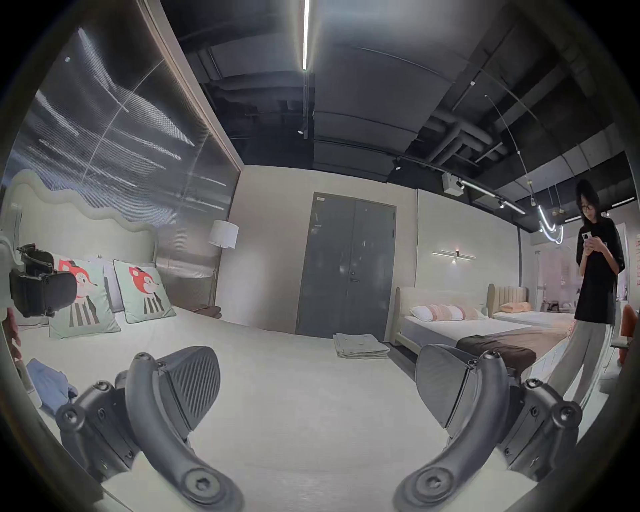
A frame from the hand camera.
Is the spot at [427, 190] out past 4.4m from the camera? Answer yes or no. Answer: No
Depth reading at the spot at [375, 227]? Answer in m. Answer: Around 3.04m
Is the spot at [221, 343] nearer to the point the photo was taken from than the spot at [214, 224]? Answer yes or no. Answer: Yes
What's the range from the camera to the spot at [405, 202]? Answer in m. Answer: Around 3.13m
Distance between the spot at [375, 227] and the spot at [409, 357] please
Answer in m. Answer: Around 2.07m
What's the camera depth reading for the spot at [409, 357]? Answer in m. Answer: Around 2.14m
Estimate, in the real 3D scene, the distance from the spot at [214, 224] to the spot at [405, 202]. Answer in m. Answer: Around 3.09m
